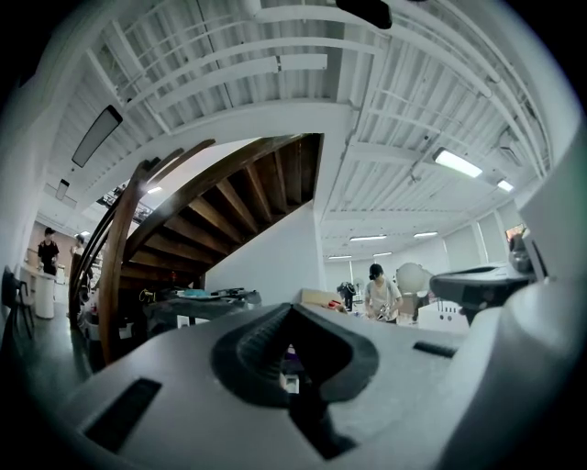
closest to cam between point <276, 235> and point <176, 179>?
point <176, 179>
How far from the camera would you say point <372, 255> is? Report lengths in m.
5.221
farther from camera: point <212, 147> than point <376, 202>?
no
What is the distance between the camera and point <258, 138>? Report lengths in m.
1.021
